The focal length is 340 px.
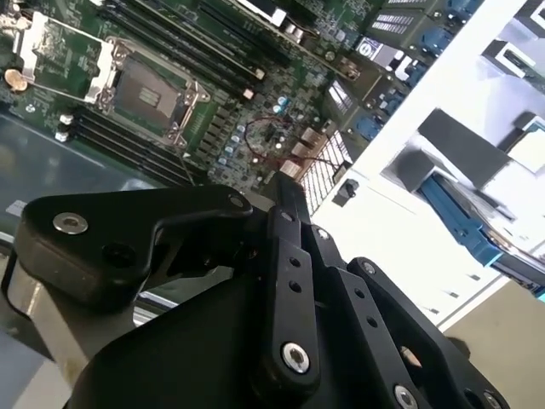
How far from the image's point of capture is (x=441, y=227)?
42.8cm

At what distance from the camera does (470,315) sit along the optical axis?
168.8 centimetres

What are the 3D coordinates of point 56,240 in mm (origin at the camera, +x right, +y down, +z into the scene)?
(-42, 7, 65)

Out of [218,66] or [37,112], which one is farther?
[37,112]

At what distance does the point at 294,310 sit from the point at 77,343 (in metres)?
0.04

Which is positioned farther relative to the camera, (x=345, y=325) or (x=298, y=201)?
(x=298, y=201)

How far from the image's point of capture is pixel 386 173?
0.39 m

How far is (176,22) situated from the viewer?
11.44 inches

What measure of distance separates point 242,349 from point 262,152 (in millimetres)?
296

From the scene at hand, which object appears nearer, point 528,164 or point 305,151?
point 305,151

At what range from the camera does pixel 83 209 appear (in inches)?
2.98

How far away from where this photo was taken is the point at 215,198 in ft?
0.35

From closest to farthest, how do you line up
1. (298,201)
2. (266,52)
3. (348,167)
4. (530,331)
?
(298,201) < (348,167) < (266,52) < (530,331)

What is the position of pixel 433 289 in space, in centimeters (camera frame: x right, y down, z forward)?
(23.4, 12.4, 48.7)

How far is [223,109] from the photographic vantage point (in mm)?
324

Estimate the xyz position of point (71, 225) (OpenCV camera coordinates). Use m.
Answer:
(-0.042, 0.005, 0.070)

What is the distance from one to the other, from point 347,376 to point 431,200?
0.29 metres

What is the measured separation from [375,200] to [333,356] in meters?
0.35

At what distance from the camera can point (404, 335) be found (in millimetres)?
95

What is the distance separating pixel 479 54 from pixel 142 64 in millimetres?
270

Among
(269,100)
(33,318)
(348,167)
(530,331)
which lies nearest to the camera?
(33,318)

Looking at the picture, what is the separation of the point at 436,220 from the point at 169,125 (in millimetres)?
336

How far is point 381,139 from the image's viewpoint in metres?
0.19
